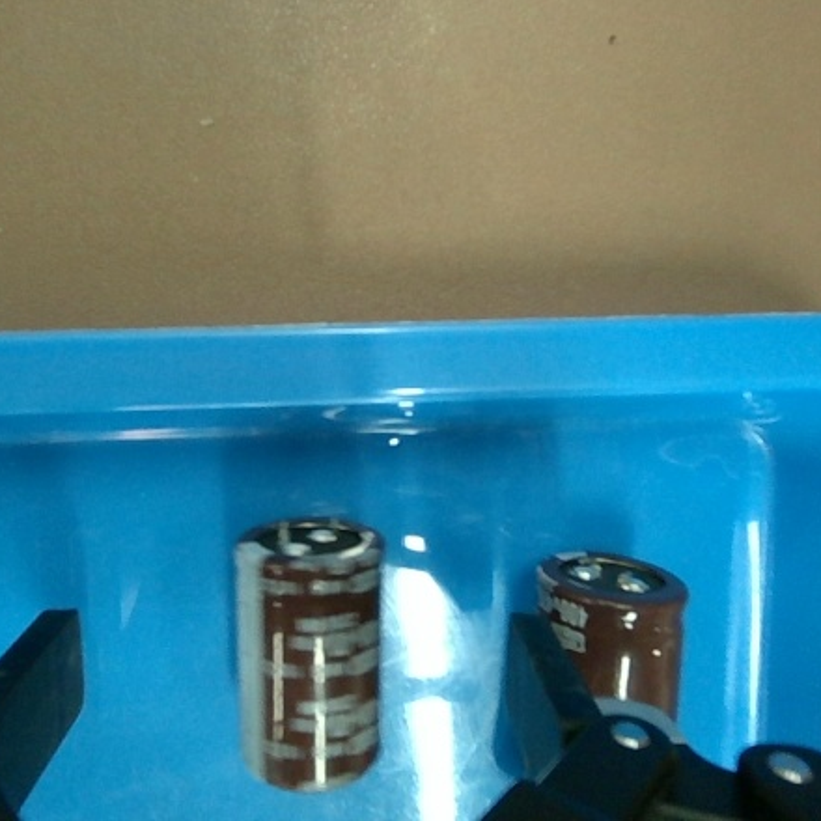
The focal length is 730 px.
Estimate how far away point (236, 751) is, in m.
0.166
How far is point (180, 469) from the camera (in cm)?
15.9
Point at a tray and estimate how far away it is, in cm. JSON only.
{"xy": [299, 364], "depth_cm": 12.5}
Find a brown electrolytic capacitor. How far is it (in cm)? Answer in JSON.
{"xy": [310, 655], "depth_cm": 13.3}
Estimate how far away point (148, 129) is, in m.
0.153
